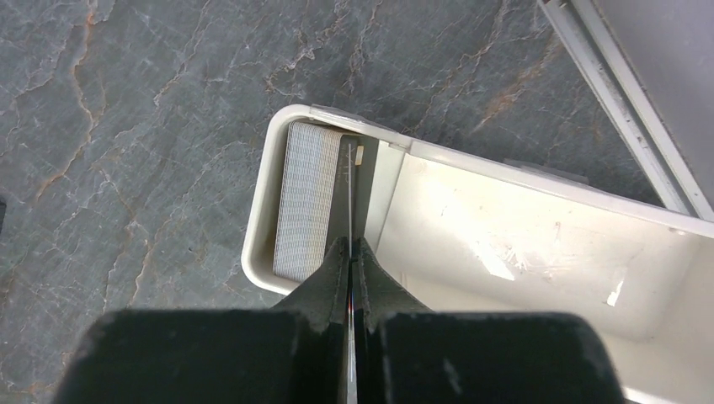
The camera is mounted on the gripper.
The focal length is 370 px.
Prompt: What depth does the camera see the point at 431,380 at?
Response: 3.0 centimeters

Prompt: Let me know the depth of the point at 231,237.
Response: 25.9 centimeters

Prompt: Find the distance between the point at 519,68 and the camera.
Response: 21.8 centimeters

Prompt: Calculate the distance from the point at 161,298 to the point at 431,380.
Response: 29.4 centimeters

